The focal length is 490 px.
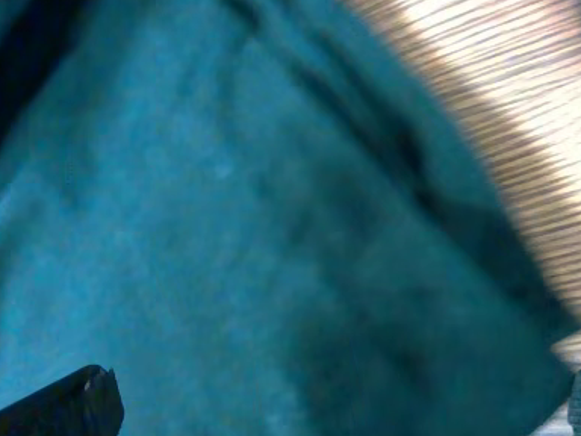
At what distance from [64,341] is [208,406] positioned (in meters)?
0.079

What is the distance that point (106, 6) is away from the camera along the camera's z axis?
0.192 metres

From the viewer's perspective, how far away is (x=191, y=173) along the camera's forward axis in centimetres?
17.2

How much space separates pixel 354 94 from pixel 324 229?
0.040 metres

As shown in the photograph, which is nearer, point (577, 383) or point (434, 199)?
point (577, 383)

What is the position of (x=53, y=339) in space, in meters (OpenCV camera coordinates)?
(-0.098, 0.051, 0.218)

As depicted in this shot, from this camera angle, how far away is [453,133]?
4.71 inches

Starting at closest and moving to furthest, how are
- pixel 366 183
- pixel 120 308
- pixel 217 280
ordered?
pixel 366 183 → pixel 217 280 → pixel 120 308

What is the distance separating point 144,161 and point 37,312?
92 mm

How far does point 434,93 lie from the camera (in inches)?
4.77

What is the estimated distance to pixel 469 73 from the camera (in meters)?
0.116

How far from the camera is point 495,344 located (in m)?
0.119

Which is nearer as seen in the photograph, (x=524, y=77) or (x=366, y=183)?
(x=524, y=77)

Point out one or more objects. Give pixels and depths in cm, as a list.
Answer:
- dark cloth [242, 274]: 16.1 cm

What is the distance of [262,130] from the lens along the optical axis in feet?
0.507

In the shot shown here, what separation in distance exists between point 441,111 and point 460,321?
0.179ft

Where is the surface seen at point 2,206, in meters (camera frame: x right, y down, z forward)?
(-0.129, -0.005, 0.236)

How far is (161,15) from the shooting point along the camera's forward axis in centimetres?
17.7
